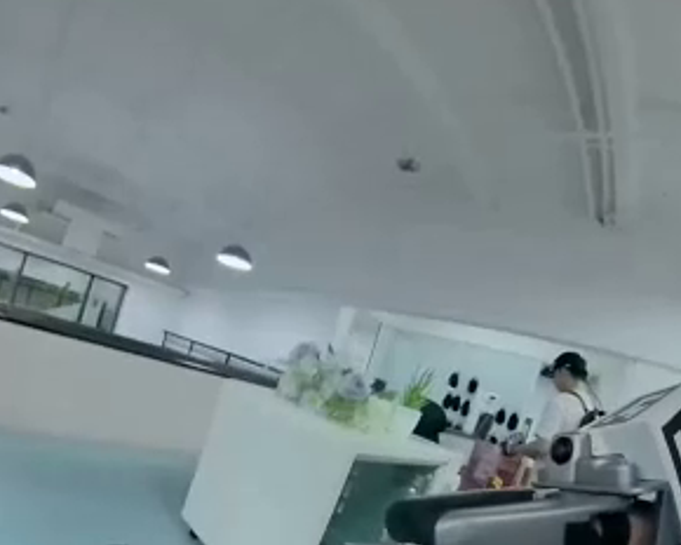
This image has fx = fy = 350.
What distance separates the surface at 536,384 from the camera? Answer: approx. 4.948 m
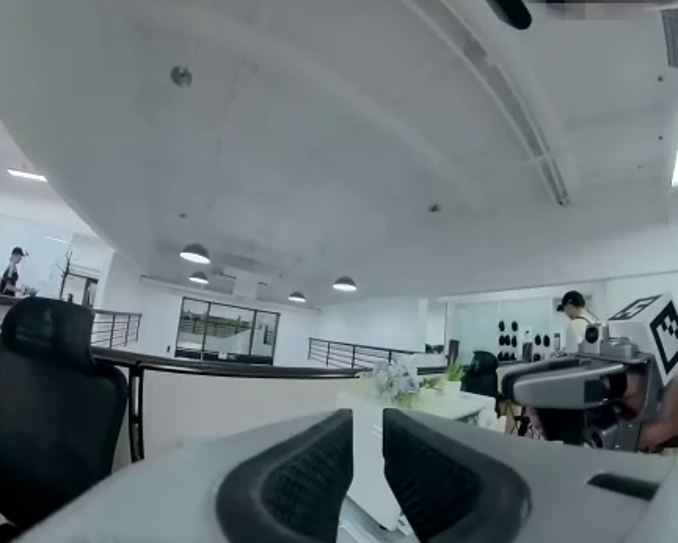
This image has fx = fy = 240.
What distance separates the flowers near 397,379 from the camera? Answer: approx. 0.537 m
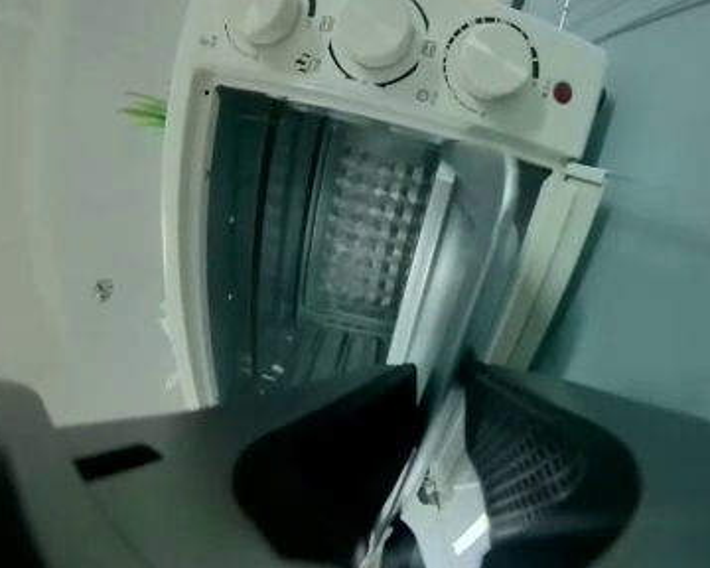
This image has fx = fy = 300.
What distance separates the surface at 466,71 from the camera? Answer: approx. 0.111 m
